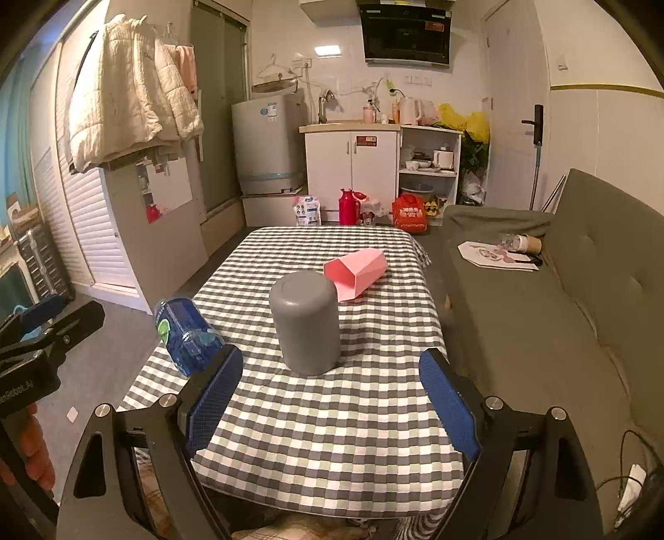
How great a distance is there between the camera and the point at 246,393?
255 millimetres

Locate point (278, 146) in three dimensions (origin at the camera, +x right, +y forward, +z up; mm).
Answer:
(-401, 1722, 1000)

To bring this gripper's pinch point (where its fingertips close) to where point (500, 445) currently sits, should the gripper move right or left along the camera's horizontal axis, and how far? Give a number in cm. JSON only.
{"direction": "right", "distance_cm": 4.6}

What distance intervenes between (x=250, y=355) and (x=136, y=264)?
114.1 centimetres

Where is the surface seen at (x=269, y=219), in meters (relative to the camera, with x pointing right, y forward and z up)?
(-0.522, 2.064, 0.501)

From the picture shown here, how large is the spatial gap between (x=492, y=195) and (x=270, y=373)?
2.171 metres

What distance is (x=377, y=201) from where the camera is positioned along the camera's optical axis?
1.768 m

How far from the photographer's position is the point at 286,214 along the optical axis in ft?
6.610

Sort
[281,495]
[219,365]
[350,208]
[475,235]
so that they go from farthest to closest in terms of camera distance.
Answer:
[350,208] → [475,235] → [281,495] → [219,365]

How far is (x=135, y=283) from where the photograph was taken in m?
1.039

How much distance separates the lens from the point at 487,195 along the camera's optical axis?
1843 millimetres

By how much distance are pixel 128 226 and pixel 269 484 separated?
127.7cm

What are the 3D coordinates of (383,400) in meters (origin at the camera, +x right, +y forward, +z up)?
(0.054, 0.244, -0.128)

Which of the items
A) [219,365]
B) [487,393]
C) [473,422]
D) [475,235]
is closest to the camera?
[473,422]

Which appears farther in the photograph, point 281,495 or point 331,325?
point 331,325

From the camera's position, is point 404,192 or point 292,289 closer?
point 292,289

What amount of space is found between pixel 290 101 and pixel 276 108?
0.187 metres

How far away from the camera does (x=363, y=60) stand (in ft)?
5.308

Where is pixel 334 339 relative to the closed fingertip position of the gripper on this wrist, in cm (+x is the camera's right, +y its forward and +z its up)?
(0.2, 13.8, -2.8)

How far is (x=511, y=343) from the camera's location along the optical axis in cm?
52.8

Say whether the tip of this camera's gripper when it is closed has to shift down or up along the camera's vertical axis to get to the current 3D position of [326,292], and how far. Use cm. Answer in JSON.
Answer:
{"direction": "up", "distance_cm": 2.4}

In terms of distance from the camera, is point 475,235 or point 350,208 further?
point 350,208

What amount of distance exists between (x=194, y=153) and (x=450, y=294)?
169.3 cm

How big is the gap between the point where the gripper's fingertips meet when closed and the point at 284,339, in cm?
13.7

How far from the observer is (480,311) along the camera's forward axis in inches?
25.47

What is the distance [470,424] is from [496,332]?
0.652 meters

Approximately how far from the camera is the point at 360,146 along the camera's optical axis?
1725 mm
